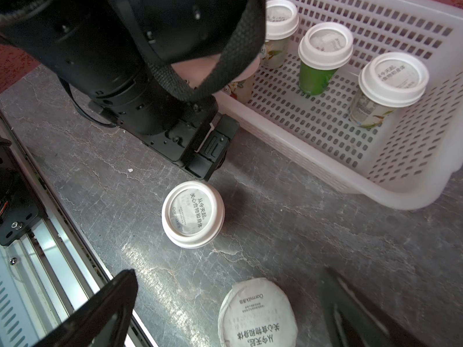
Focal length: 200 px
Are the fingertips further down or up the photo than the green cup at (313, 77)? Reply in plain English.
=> The fingertips are further down in the photo.
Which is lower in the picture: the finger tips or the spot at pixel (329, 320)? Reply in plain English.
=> In the picture, the spot at pixel (329, 320) appears lower than the finger tips.
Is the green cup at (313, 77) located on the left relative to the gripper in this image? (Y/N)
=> N
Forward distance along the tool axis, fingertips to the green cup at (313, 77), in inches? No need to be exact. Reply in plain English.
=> 10 inches from the fingertips.
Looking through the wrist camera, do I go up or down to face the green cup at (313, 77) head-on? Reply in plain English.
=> Direction: up.
